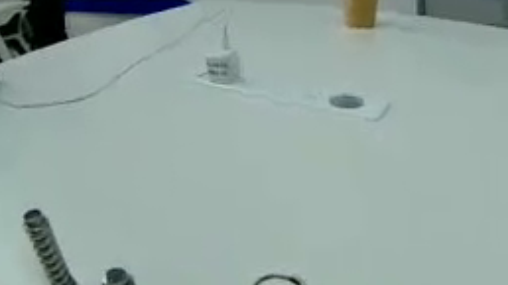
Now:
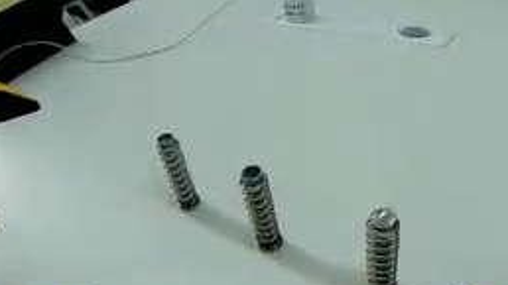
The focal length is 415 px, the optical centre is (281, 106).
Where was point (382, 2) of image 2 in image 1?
[315, 66]
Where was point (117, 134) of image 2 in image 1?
[8, 192]
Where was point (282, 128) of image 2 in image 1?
[181, 207]
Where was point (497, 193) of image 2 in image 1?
out of view
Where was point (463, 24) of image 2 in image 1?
[400, 94]
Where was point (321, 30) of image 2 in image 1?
[245, 93]
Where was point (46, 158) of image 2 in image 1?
out of view
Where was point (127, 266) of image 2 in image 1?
out of view
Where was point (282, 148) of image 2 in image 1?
[178, 231]
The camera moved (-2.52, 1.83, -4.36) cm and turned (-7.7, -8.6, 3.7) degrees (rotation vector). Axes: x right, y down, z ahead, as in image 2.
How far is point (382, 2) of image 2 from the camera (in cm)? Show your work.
In image 1: (315, 66)
Lens distortion: small
Corrected for the turn = (315, 66) rotated by (7.7, 8.6, -3.7) degrees = (376, 3)
Shift in x = 376 - 382 = -6 px, too small to triangulate
Depth by eye ≈ 61.4 cm
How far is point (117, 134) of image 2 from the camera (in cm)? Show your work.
In image 1: (8, 192)
Lens distortion: too large to triangulate
Depth by eye ≈ 38.9 cm
